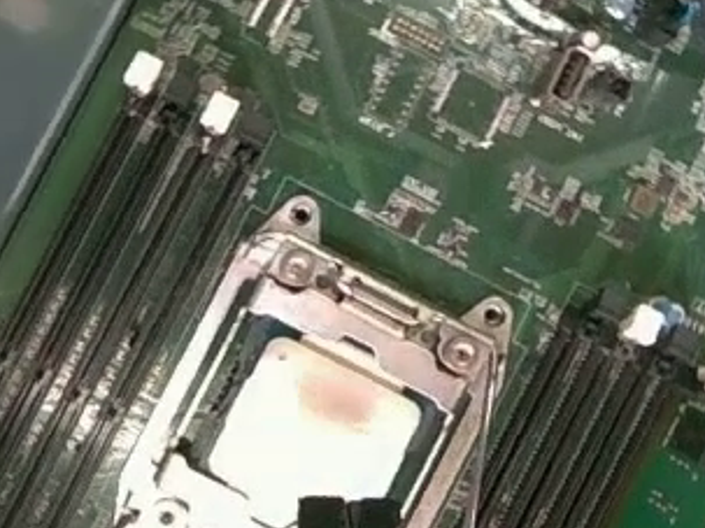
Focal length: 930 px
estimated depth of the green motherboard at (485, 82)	23.9 cm
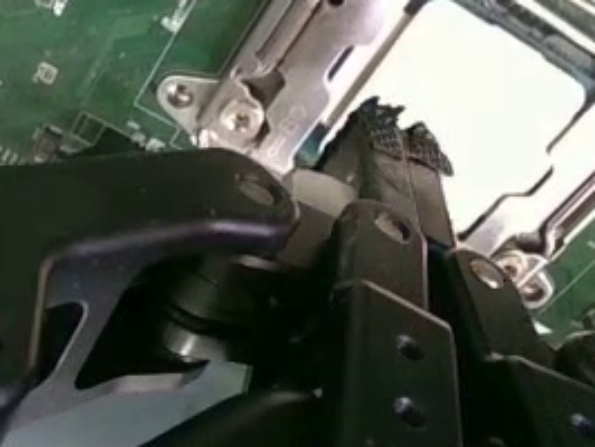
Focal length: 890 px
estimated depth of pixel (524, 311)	12.0 cm
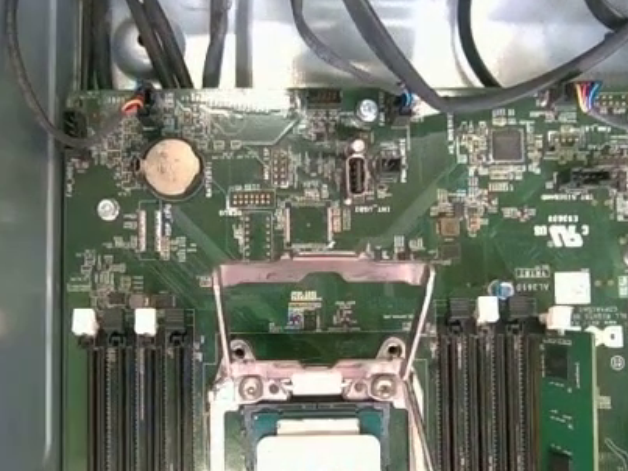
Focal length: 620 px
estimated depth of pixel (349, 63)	24.4 cm
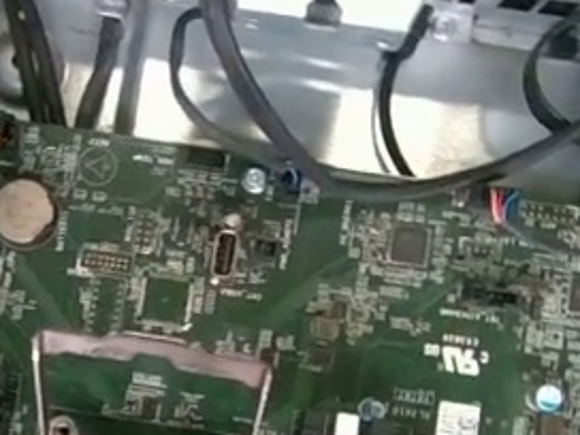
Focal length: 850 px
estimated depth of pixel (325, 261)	27.3 cm
